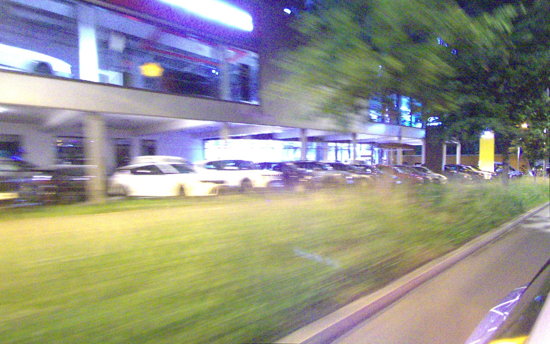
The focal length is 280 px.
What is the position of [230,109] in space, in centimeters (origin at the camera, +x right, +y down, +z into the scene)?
(-211, -295, 1466)

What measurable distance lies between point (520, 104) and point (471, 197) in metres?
9.60

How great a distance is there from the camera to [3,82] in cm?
916

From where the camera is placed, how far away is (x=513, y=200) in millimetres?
8902

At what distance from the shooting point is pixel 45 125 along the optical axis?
17073mm

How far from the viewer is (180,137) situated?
26.9 m

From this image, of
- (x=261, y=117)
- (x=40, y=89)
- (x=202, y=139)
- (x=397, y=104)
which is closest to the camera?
(x=397, y=104)

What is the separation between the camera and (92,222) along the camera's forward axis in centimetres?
586

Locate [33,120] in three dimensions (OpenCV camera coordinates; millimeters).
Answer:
(-14682, -2869, 17527)

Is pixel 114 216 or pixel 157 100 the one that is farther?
pixel 157 100

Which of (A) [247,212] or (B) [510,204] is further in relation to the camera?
(B) [510,204]

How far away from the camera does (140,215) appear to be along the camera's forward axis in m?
6.62

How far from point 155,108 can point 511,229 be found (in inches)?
506

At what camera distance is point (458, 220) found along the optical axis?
612cm

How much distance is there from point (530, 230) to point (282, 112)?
12362 millimetres

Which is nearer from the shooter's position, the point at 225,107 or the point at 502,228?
the point at 502,228

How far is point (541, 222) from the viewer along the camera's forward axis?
27.2ft

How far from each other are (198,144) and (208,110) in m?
15.1

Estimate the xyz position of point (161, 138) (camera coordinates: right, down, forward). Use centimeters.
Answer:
(-990, -266, 2561)

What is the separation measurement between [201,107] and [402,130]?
68.0ft

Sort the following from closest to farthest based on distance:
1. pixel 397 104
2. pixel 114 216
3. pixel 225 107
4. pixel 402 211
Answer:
pixel 402 211, pixel 114 216, pixel 397 104, pixel 225 107

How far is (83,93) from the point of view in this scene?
34.7 ft

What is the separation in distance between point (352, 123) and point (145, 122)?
54.6 ft
